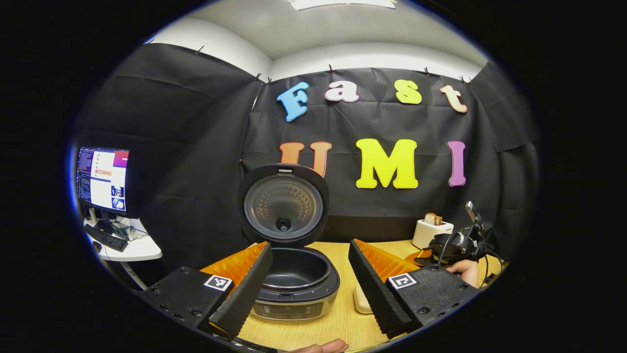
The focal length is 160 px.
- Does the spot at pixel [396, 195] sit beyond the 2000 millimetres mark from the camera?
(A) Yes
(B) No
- (B) No
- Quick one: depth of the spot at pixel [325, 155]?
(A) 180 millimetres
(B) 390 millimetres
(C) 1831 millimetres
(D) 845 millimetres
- (D) 845 millimetres
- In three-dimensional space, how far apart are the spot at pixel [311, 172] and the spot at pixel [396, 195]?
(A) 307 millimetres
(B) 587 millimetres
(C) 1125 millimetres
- (B) 587 millimetres
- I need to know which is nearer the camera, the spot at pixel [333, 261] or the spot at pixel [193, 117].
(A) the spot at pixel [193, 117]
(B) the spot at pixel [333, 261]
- (B) the spot at pixel [333, 261]
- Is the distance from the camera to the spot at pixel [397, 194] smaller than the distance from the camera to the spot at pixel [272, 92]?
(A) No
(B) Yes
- (B) Yes
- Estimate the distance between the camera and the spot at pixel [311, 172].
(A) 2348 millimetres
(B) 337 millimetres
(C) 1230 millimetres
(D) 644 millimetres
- (B) 337 millimetres
